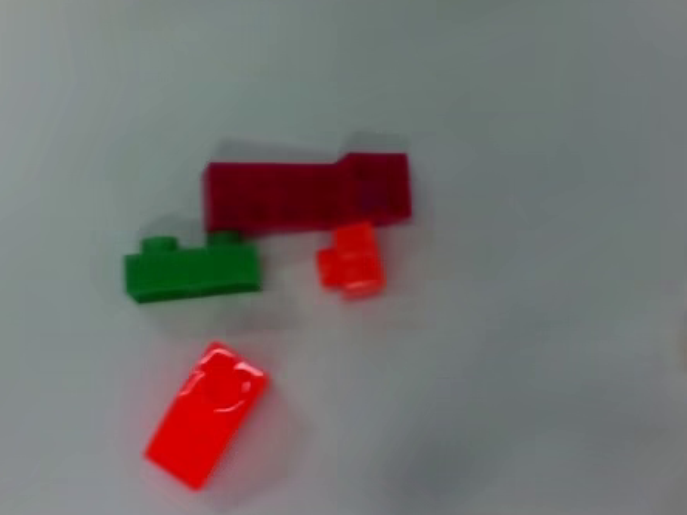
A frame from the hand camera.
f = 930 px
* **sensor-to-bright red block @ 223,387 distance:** 0.215 metres
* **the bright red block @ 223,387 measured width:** 0.016 metres
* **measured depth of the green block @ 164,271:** 0.215 metres
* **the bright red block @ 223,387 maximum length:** 0.030 metres
